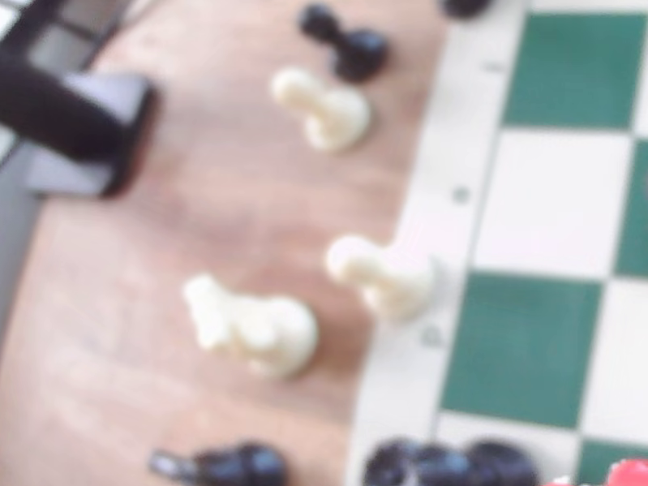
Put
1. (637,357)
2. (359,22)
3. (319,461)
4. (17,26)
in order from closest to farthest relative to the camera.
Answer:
(637,357) → (319,461) → (359,22) → (17,26)

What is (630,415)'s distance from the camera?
0.712 ft

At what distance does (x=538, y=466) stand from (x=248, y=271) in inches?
4.17

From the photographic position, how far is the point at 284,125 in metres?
0.301

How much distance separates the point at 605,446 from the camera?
218 mm

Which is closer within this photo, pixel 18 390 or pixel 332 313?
pixel 332 313

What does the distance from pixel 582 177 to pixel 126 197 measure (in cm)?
15.7

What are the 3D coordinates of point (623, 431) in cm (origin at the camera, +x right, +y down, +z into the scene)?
(6.7, 4.3, 21.7)

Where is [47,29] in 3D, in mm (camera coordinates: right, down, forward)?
(-121, -90, 391)

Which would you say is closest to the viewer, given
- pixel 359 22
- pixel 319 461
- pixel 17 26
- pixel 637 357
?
pixel 637 357

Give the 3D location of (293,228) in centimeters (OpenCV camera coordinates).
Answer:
(-0.9, -0.4, 28.6)

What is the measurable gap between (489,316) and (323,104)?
76mm

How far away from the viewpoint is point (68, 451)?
310 mm

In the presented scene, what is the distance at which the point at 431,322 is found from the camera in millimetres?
252

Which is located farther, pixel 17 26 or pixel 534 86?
pixel 17 26

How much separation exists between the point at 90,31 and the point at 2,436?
15.6 cm

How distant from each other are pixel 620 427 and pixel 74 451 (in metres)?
0.177

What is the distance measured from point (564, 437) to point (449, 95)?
0.331ft

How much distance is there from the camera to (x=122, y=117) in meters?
0.336

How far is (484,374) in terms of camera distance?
0.786 feet

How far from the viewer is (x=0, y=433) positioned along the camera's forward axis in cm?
33.1

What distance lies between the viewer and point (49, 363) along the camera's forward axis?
32.6 cm

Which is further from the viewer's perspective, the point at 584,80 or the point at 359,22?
the point at 359,22
